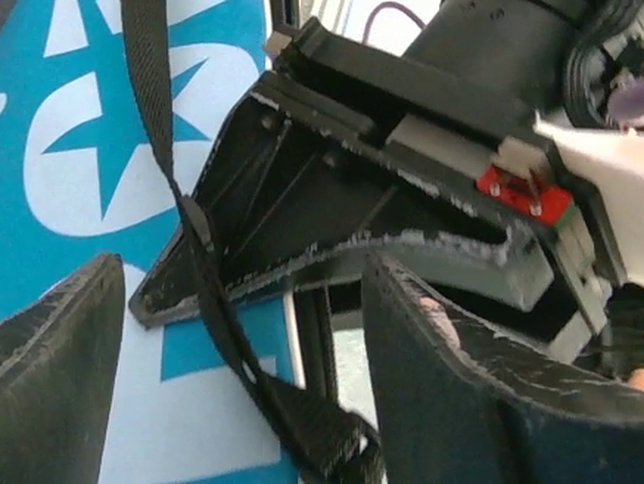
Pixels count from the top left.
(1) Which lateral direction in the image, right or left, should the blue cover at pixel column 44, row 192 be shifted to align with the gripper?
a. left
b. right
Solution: b
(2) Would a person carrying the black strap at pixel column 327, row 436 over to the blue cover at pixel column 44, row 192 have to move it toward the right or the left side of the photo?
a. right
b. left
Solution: b
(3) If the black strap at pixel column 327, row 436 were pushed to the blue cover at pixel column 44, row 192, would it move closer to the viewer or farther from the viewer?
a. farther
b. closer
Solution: a
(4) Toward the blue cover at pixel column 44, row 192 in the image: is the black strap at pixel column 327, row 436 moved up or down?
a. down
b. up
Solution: b
